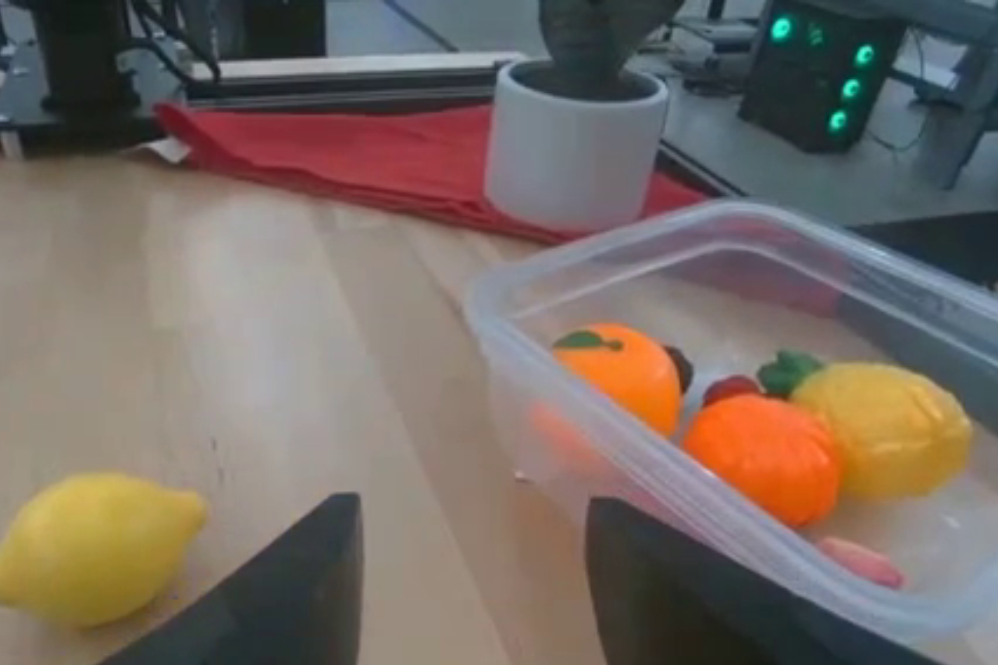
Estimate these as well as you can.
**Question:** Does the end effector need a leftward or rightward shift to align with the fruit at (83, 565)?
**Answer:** left

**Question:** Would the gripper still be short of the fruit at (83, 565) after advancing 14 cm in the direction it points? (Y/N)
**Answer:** N.

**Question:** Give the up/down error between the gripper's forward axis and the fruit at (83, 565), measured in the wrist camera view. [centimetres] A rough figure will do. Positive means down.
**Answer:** 6

